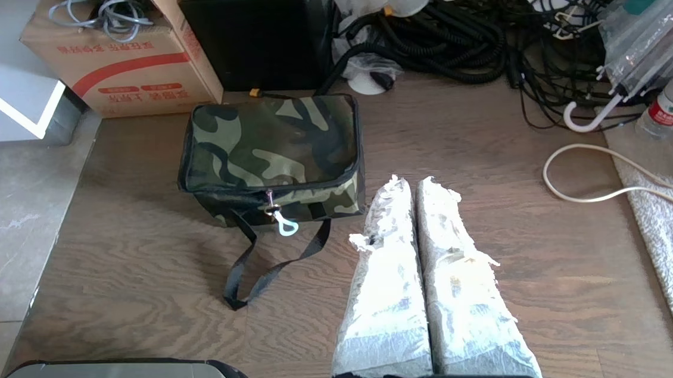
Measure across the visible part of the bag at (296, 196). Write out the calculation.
Real span: about 28.6 cm
Edges: (206, 209), (363, 187)
Apparent span = sqrt((363 - 206)^2 + (209 - 187)^2) = 159 px
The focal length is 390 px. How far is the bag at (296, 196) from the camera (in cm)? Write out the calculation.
Depth = focal length * real span / apparent span = 390 * 28.6 / 159 = 70.2 cm
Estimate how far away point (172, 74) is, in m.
0.831
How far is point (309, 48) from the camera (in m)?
0.837
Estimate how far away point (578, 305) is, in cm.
68.4
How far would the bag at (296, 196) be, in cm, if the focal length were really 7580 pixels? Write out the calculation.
Depth = focal length * real span / apparent span = 7580 * 28.6 / 159 = 1363.4 cm
